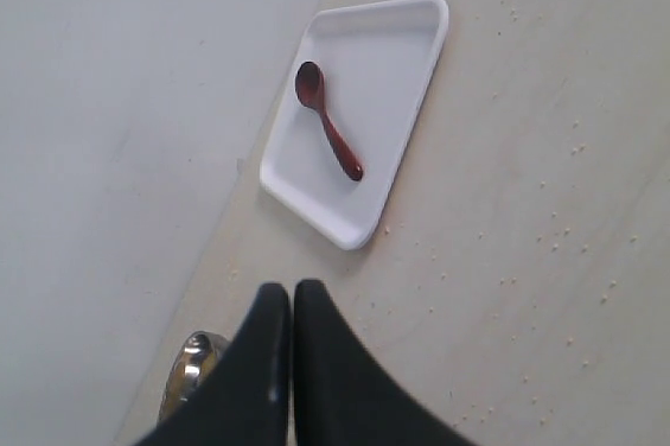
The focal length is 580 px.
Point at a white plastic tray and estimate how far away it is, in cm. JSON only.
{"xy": [375, 50], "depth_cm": 50.7}
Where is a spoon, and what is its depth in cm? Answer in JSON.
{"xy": [308, 82], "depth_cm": 59.3}
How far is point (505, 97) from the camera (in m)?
0.345
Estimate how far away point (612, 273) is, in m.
0.253
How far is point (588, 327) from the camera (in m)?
0.256
